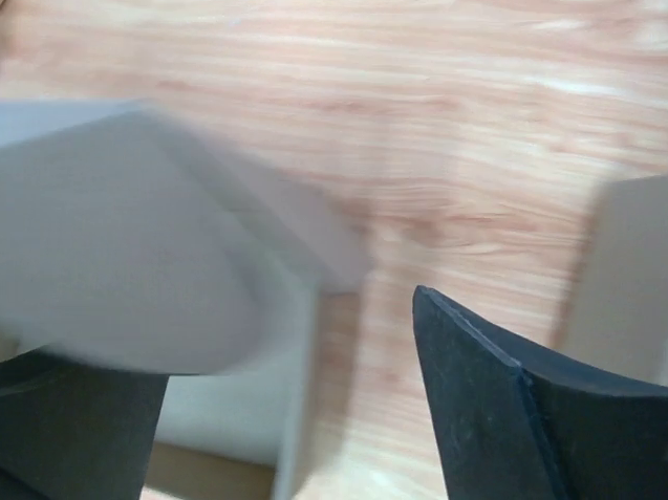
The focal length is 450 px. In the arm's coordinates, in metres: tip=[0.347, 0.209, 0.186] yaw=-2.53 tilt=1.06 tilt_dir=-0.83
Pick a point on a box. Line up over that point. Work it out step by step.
Box: at (656, 313)
Where the gripper would land: (347, 312)
Error right in the image ≈ 0.157 m
Error up in the image ≈ -0.005 m
Image right, in the arm's axes = (cos(yaw), sin(yaw)) = (cos(-2.53), sin(-2.53)) = (-0.819, -0.574)
Image up, in the arm's axes = (-sin(yaw), cos(yaw)) = (0.574, -0.819)
Move = error right * image right + error up * image up = 0.157 * (-0.819, -0.574) + (-0.005) * (0.574, -0.819) = (-0.131, -0.086) m
New position = tip + move = (0.347, 0.209) + (-0.131, -0.086) = (0.216, 0.123) m
Length of the move = sqrt((-0.131)^2 + (-0.086)^2) = 0.157 m
Lined up before moving (within 0.02 m)? 0.157 >= 0.02, so no
